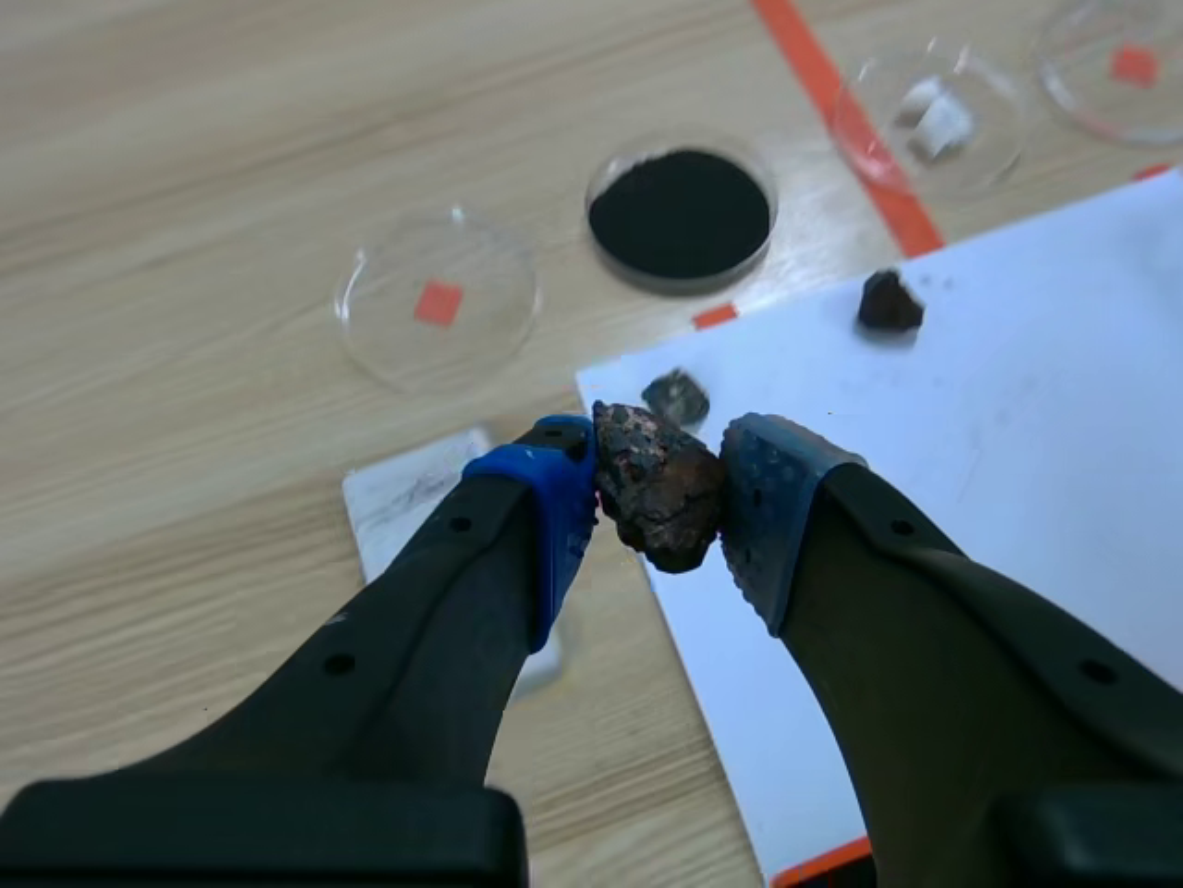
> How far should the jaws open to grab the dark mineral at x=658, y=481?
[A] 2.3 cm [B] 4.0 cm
A
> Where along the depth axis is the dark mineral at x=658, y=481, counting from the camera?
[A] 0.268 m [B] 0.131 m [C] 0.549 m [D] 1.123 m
B
